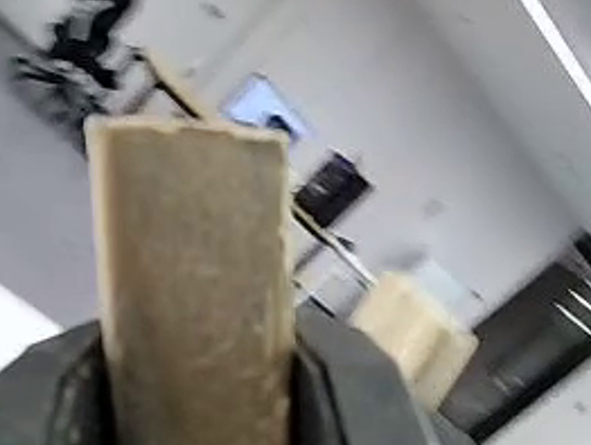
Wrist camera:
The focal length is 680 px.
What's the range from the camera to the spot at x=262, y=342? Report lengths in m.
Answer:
0.076
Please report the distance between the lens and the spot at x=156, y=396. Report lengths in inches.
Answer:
2.9
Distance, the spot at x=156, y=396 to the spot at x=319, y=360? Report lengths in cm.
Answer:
1.9
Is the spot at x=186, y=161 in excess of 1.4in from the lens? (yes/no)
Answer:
yes
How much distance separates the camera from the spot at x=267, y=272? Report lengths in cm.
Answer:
7.6
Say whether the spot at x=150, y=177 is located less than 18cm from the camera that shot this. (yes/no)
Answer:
yes
